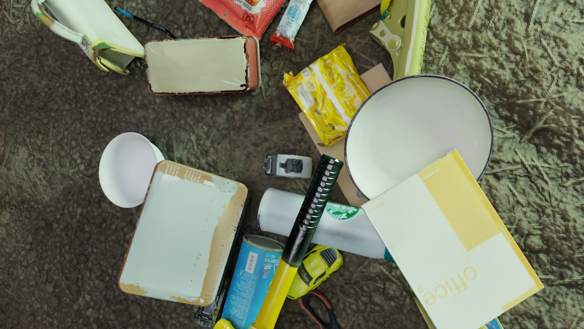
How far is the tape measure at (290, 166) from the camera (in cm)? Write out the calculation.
Edge pixels: (263, 163), (312, 167)
Actual size parallel to the image plane ≈ 7.3 cm
Size in the image = sqrt((312 - 263)^2 + (167 - 163)^2) = 49 px
Focal length ≈ 420 px
Distance = focal length * actual size / size in the image = 420 * 7.3 / 49 = 62.6 cm
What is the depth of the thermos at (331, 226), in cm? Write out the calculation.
Edge pixels: (257, 219), (388, 251)
Actual size parallel to the image plane ≈ 19.2 cm
Size in the image = sqrt((388 - 257)^2 + (251 - 219)^2) = 135 px
Distance = focal length * actual size / size in the image = 420 * 19.2 / 135 = 59.7 cm
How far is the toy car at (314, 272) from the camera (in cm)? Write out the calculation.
Edge pixels: (286, 296), (339, 251)
Actual size parallel to the image plane ≈ 10.3 cm
Size in the image = sqrt((339 - 286)^2 + (296 - 251)^2) = 70 px
Distance = focal length * actual size / size in the image = 420 * 10.3 / 70 = 61.8 cm
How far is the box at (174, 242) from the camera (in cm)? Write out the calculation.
Edge pixels: (204, 171), (163, 299)
Actual size parallel to the image plane ≈ 19.0 cm
Size in the image = sqrt((204 - 163)^2 + (299 - 171)^2) = 134 px
Distance = focal length * actual size / size in the image = 420 * 19.0 / 134 = 59.6 cm
